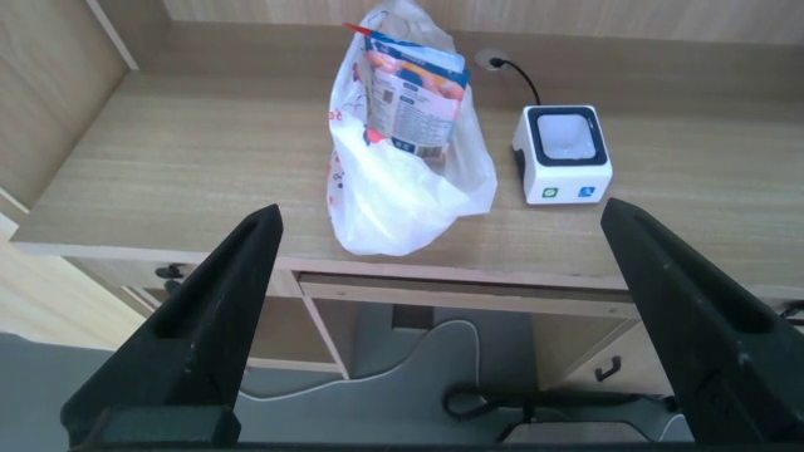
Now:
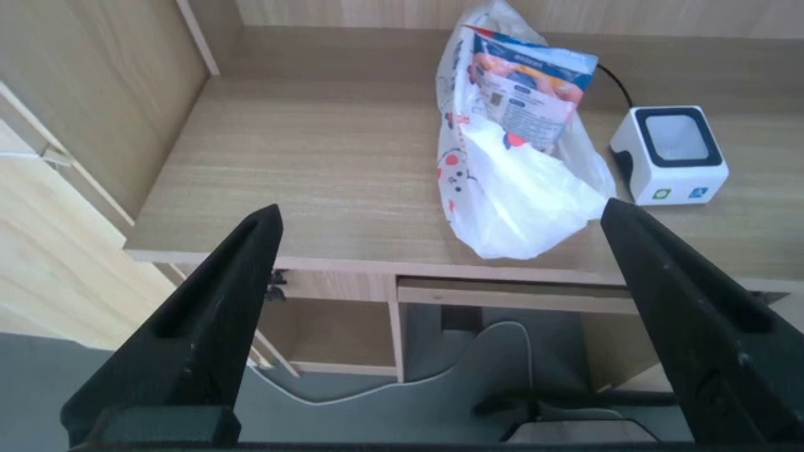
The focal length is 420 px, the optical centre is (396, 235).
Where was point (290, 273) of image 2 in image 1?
[188, 267]
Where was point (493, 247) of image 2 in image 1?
[363, 244]
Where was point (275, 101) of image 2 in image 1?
[190, 96]
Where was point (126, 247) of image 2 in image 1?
[14, 240]
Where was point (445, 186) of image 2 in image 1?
[330, 182]
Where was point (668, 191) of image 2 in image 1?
[556, 190]
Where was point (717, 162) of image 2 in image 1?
[602, 161]
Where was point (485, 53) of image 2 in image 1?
[374, 50]
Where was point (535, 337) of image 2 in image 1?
[485, 335]
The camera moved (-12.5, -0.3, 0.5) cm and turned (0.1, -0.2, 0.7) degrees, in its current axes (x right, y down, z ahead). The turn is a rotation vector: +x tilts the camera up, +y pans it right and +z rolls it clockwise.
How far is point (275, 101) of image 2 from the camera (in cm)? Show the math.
In image 1: (190, 96)
Lens distortion: small
Without the rotation = (190, 96) rotated by (-0.1, 0.2, -0.7) degrees = (190, 100)
Parallax in x = 190 - 275 = -85 px
Pixels from centre = 190 - 396 = -206 px
Depth = (focal length * move right - pixels from centre * move ahead) / parallax = (420 * (-12.5) - (-206) * 0.5) / (-85) = (-5250 - (-103)) / (-85) = -5147 / (-85) = 60.6 cm
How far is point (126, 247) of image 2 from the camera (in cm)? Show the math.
In image 1: (14, 240)
Lens distortion: small
Without the rotation = (14, 240) rotated by (-0.1, 0.2, -0.7) degrees = (17, 245)
Parallax in x = 17 - 126 = -109 px
Pixels from centre = 17 - 396 = -379 px
Depth = (focal length * move right - pixels from centre * move ahead) / parallax = (420 * (-12.5) - (-379) * 0.5) / (-109) = (-5250 - (-189.5)) / (-109) = -5060.5 / (-109) = 46.4 cm
